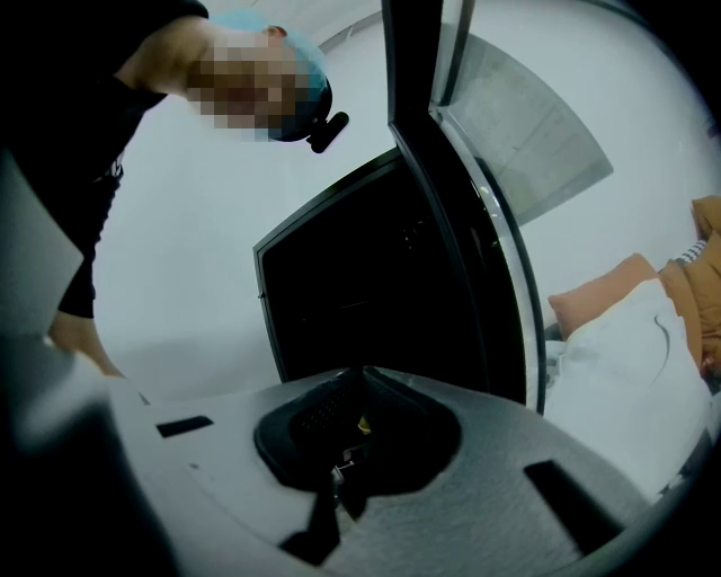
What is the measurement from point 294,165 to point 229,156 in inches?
14.36

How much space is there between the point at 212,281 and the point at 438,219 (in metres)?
0.702

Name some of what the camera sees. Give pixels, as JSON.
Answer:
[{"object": "dark mini fridge", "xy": [337, 294]}]

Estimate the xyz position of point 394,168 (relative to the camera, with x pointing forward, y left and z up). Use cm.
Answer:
(18.8, -4.1, 14.9)

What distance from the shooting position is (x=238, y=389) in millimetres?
450

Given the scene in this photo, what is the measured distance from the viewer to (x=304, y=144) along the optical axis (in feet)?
2.340

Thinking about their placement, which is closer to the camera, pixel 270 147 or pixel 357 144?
pixel 357 144

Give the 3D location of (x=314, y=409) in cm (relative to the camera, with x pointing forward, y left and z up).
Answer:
(6.7, 2.2, -5.6)

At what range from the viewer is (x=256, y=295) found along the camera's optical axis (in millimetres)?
629

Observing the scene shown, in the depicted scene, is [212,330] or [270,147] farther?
[270,147]

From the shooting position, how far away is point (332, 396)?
7.7cm

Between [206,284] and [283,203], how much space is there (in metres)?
0.522

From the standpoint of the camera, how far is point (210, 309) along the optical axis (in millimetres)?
465

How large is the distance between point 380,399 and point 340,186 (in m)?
0.257

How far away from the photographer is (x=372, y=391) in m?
0.093

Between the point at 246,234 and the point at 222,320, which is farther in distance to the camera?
the point at 246,234

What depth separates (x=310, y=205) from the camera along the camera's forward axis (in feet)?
0.834

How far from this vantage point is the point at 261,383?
52.9cm
